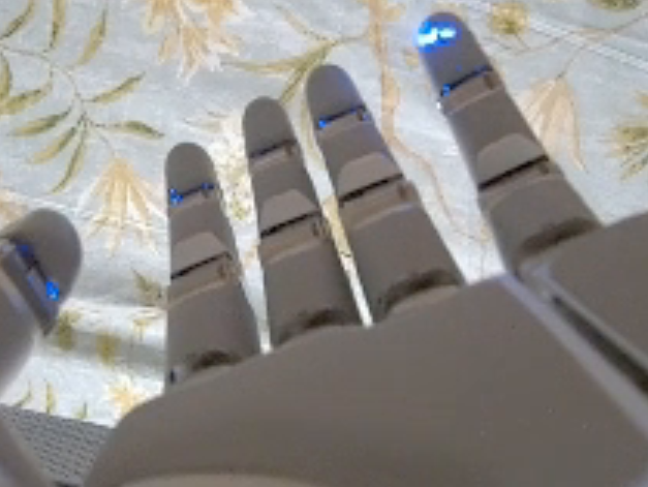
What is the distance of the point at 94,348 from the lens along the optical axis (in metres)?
0.729

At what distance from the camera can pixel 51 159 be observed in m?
0.633

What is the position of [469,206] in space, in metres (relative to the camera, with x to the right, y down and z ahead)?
(0.129, -0.033, 0.650)

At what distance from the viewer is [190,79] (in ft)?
1.955

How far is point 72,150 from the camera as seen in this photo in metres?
0.628

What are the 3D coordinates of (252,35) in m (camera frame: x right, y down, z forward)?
(-0.063, -0.165, 0.579)

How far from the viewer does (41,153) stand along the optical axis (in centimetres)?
63.0

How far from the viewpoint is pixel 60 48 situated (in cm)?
58.4

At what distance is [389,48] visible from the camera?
1.917 ft

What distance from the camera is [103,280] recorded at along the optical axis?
0.691 meters

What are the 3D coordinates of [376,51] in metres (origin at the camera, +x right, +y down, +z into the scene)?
(0.042, -0.152, 0.585)

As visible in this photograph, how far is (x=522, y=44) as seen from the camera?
583mm
